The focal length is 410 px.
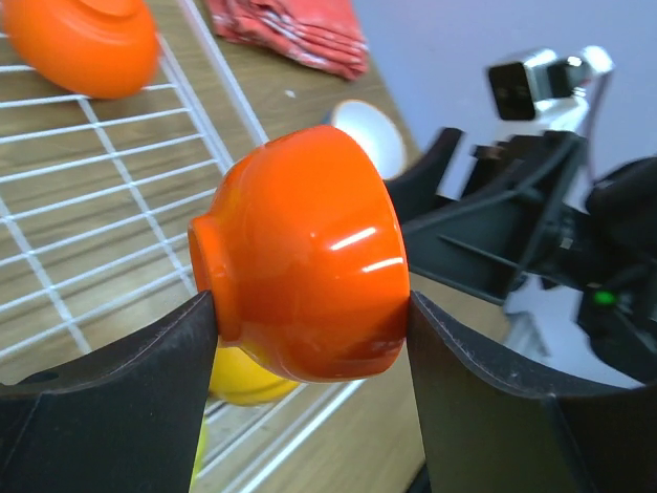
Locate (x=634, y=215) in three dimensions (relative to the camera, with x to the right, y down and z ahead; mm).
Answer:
(190, -19, 251)

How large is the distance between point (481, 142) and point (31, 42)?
601 millimetres

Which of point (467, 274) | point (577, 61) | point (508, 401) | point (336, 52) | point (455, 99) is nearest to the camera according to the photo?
point (508, 401)

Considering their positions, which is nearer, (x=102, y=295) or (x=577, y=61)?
(x=577, y=61)

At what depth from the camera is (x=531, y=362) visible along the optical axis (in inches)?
3.30

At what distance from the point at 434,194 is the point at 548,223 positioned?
0.320 feet

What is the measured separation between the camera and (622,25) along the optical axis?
51.6 centimetres

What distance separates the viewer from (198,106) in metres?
0.397

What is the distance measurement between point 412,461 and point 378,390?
0.093m

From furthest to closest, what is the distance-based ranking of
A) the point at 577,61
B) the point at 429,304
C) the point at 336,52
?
the point at 336,52 > the point at 577,61 > the point at 429,304

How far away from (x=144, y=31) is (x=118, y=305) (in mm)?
218

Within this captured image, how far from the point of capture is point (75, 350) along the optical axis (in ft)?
0.997

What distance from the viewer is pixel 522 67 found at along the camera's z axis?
0.257 meters

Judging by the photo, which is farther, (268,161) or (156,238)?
(156,238)

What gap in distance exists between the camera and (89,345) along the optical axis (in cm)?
31.1

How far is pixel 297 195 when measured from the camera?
0.132m

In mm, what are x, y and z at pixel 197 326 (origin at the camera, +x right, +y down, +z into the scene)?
(-40, 24, 124)

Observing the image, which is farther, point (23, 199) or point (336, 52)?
point (336, 52)

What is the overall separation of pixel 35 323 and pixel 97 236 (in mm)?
81

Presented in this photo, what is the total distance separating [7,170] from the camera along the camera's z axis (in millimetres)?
313

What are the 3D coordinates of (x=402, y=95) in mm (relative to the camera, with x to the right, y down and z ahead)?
(132, -266, 726)

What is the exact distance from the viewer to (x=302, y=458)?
0.392 m
